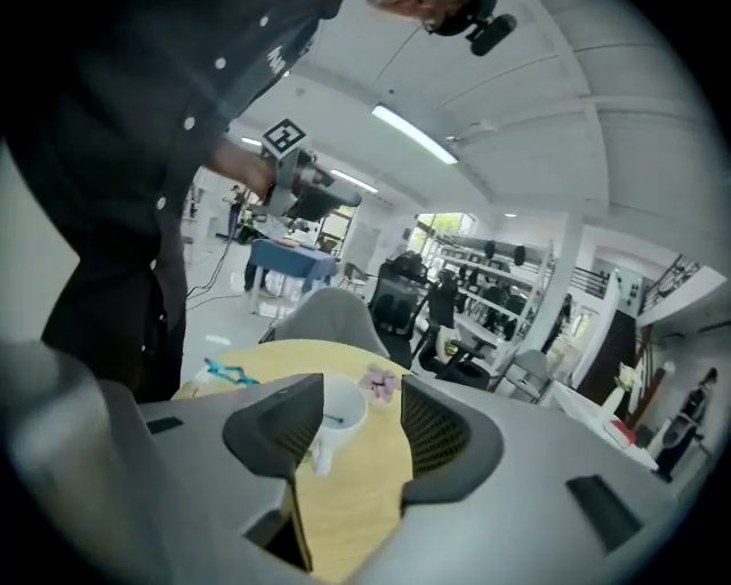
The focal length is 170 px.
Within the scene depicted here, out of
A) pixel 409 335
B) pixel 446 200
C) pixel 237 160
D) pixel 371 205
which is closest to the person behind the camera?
pixel 237 160

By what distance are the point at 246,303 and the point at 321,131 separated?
3.291m

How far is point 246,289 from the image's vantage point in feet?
7.070

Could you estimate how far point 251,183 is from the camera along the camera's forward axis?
20.9 centimetres

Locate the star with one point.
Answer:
(229, 375)

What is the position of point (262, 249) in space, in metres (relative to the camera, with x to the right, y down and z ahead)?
(-0.944, -0.380, 1.449)

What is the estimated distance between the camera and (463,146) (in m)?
1.788

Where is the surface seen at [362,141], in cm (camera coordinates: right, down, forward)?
(-2.3, -273.0, 257.6)

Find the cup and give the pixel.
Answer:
(343,409)

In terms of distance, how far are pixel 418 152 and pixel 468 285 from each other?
2.336m

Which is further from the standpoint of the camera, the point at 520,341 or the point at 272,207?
the point at 520,341

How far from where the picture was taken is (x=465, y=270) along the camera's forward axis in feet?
7.777

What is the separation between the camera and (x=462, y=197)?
317.5cm

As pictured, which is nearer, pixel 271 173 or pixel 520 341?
pixel 271 173

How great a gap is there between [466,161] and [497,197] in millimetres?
991

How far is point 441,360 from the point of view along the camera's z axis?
4.028 feet

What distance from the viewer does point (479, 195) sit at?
8.569ft

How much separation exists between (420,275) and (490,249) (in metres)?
1.382

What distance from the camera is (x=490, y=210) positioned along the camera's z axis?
2.705 m
